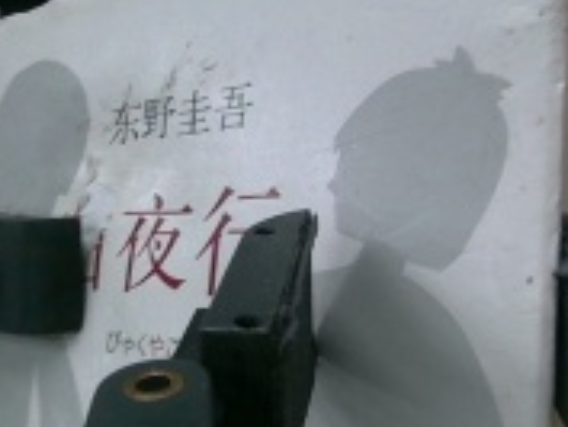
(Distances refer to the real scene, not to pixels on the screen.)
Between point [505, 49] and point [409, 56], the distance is 16 mm.
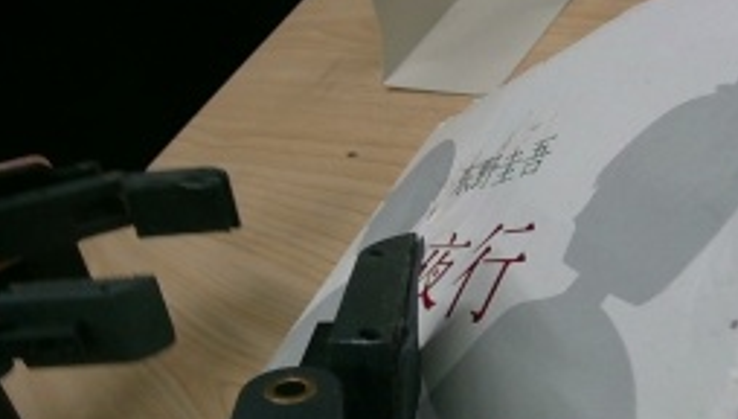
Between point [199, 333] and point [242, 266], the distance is 38 mm.
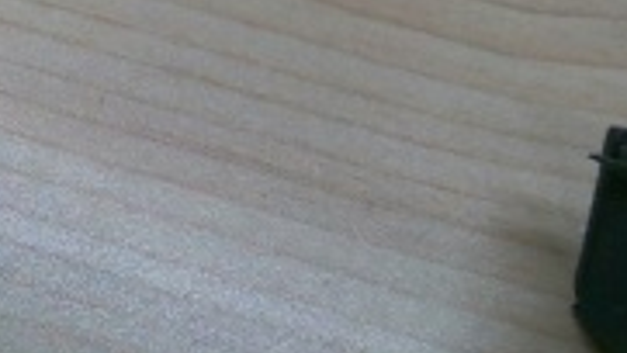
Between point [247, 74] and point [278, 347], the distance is 39 mm.
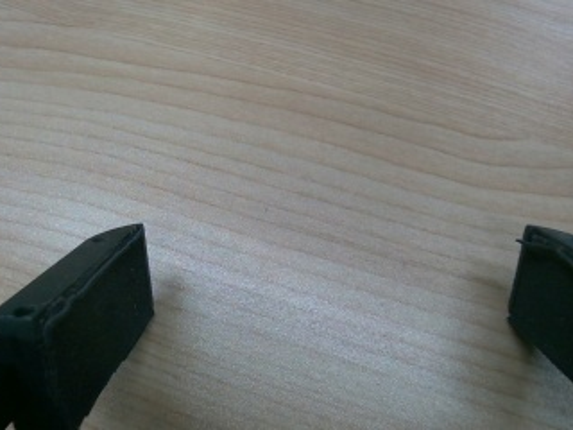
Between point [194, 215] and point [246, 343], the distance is 38 mm.
